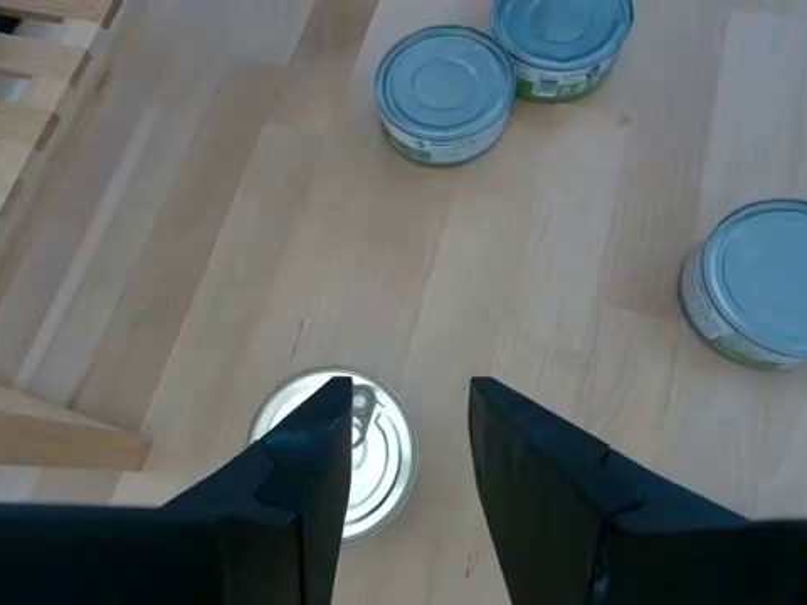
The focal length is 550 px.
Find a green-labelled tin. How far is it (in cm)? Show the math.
Position in the image: (780, 276)
Endpoints: (779, 200), (779, 367)
Size in the image = 367 − 200 = 167 px
Physical size ≈ 8.9 cm
Distance = focal length × physical size / size in the image = 550 × 8.9 / 167 = 29.3 cm
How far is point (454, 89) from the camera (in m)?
0.33
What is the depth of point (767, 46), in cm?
34.8
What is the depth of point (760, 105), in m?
0.34
